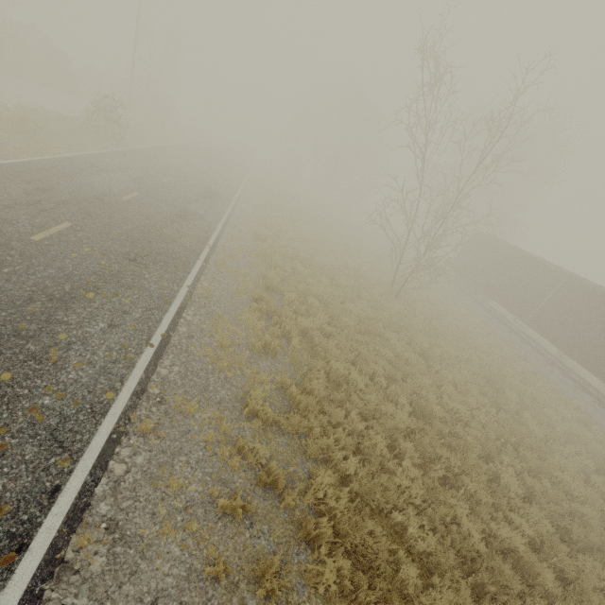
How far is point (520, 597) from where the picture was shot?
5566 mm

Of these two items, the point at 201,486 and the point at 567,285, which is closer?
the point at 201,486

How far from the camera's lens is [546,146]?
108 feet

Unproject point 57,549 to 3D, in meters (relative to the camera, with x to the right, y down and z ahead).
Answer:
(-2.72, 2.75, 3.36)

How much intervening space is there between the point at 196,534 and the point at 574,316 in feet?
69.6

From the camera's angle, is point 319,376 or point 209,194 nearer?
point 319,376

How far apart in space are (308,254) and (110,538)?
15021 millimetres

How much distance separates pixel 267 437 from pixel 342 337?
4781 mm

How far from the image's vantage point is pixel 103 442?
4.41 m

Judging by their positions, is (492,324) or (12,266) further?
(492,324)

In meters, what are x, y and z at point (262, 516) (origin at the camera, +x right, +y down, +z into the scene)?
(-0.62, 3.29, 4.65)

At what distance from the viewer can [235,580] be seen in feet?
12.7

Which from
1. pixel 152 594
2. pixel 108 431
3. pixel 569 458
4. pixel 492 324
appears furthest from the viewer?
pixel 492 324

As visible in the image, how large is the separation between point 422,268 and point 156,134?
27.9 metres

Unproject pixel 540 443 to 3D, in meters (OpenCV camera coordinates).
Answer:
(7.37, 4.38, 9.38)

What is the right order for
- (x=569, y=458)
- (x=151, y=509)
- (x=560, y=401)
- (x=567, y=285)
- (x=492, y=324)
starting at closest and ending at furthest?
(x=151, y=509) → (x=569, y=458) → (x=560, y=401) → (x=567, y=285) → (x=492, y=324)

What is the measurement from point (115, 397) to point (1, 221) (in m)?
6.10

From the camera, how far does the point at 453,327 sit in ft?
57.5

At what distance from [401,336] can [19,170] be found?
15.3m

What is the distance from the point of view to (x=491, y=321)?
2164 centimetres

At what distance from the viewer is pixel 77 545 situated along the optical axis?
136 inches
